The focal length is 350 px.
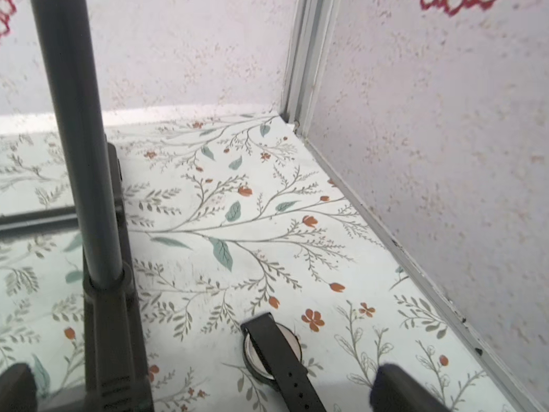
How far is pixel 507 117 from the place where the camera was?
1.021ft

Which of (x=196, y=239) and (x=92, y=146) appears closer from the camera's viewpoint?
(x=92, y=146)

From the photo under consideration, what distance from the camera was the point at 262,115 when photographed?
52.2cm

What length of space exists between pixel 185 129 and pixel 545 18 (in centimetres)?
36.1

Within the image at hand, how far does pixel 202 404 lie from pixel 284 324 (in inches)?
3.24

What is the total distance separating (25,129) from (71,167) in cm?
36.1

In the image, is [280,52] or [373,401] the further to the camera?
[280,52]

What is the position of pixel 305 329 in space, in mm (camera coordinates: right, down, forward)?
(20, 85, 277)

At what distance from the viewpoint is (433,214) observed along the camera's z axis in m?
0.389

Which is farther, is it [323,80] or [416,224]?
[323,80]

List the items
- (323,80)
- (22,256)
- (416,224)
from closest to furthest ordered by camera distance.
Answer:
1. (22,256)
2. (416,224)
3. (323,80)

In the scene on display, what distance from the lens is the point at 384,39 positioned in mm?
406

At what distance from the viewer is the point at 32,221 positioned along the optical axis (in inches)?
11.18

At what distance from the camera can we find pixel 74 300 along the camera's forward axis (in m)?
0.254

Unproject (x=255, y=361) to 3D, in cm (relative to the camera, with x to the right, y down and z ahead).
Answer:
(-1.5, 9.8, 24.7)

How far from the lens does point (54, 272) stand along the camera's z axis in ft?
0.874

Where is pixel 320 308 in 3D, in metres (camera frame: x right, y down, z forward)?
(0.033, 0.075, 0.294)

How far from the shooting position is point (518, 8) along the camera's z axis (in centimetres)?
29.0

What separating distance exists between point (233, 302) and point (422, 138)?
0.248 m

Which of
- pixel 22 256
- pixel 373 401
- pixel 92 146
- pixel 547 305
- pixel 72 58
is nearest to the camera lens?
pixel 373 401

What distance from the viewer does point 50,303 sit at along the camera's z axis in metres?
0.247

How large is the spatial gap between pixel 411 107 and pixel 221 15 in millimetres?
272

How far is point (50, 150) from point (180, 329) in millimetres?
289
